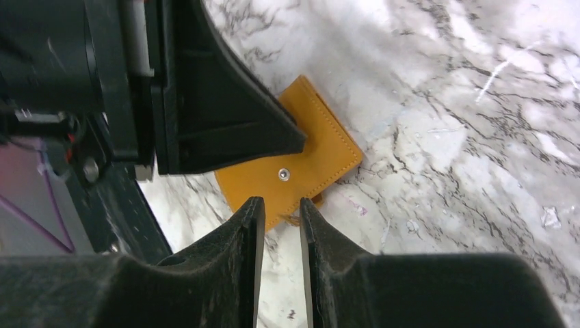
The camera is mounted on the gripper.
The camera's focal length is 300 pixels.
(1) Need the farther of pixel 118,50 and pixel 434,244 from the camera.
Solution: I'd go with pixel 434,244.
(2) Need the farther of pixel 83,263 and pixel 167,44 from the camera.
Solution: I'd go with pixel 167,44.
(3) Need the farther of pixel 466,227 and pixel 272,275 from the camera.
Solution: I'd go with pixel 272,275.
(4) I want to know how far pixel 118,67 is from the camera. (in cm)
Solution: The depth is 11.0 cm.
(5) Kindly provide the distance between pixel 167,44 and pixel 466,227. (in cm)
Solution: That's roughly 18.2 cm.
(6) Measure the straight-line distance from pixel 83,263 to pixel 118,67. (in cm)
Solution: Just about 10.0 cm.
(7) What distance separates pixel 272,275 from pixel 118,50, in cm?
Solution: About 19.6 cm.
